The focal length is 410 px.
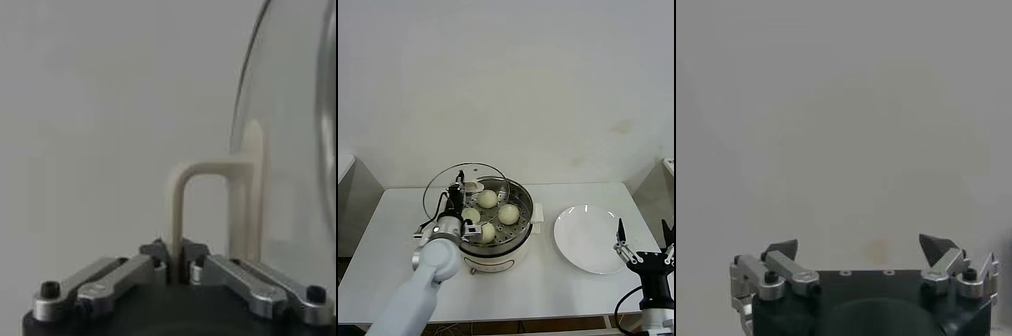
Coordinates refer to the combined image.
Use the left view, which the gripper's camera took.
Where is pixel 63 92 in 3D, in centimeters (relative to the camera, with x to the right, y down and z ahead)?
(-12.6, -9.0, 47.8)

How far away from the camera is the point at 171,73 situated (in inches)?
18.95

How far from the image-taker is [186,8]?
47.9 centimetres

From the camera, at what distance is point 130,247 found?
1.602ft

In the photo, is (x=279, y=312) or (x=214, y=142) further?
(x=214, y=142)

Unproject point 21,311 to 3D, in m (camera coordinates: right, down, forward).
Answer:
(-0.177, 0.172, 0.487)

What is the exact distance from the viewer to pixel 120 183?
48.4cm

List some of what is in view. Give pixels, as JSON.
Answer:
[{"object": "cover", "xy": [302, 167]}]

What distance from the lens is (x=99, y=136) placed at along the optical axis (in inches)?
18.97

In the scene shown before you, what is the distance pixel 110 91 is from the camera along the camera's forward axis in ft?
1.575

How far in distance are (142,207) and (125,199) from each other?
0.023m

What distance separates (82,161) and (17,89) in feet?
0.378

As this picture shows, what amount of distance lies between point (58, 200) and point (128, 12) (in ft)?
0.787

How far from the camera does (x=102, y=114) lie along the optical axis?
48.1 centimetres

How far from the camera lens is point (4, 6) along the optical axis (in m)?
0.464

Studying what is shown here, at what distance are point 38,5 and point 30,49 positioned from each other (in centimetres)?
5.3

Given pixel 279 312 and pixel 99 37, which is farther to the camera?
pixel 99 37
